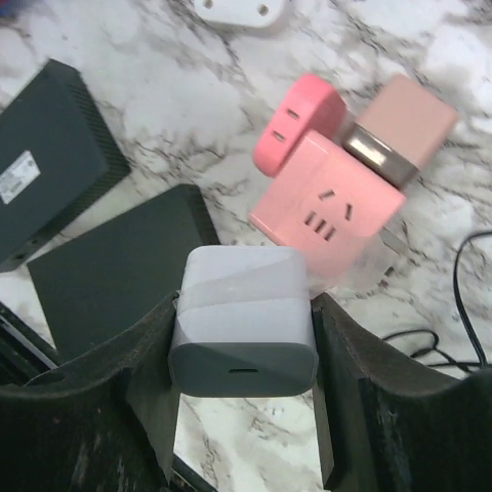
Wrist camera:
[request] First claim: the white square plug near <239, 318> is nearer the camera than the socket. Second claim: the socket is nearer the camera than the white square plug near <239, 318>. Which is false, the second claim or the first claim?
[reply] the second claim
[request] If pixels are streamed from the bottom row upward, does the socket arrive after the white square plug near <239, 318>?
[reply] yes
[request] Counting pixel columns from the left edge, does the socket come before the middle column?
[reply] no
[request] After a horizontal flip of the picture, would the dusty-pink plug near <401, 128> sit further to the left or right than the socket?
[reply] left
[request] If a robot that mixes up left and right were told to grab the one on the left in this view, which of the white square plug near <239, 318> or the dusty-pink plug near <401, 128> would it grab?
[reply] the dusty-pink plug
[request] A rope from the camera is just long enough to reach the dusty-pink plug near <401, 128>. Would it reach the white square plug near <239, 318> too?
[reply] yes
